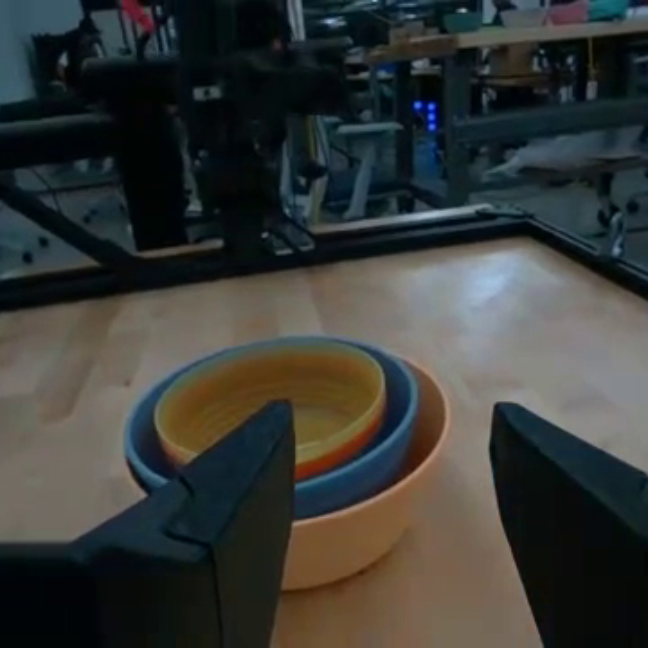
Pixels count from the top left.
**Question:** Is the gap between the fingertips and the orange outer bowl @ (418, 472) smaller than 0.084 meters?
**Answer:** no

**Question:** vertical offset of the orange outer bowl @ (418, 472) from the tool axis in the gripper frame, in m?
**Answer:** 0.094 meters down

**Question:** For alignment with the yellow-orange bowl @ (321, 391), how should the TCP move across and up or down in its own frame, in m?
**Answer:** 0.015 meters left, 0.101 meters down

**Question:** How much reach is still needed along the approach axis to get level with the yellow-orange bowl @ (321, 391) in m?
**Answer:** approximately 0.212 meters

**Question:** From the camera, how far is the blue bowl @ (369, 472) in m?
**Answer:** approximately 0.247 meters

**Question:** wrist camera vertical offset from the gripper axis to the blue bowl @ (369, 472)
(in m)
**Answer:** 0.089 meters down

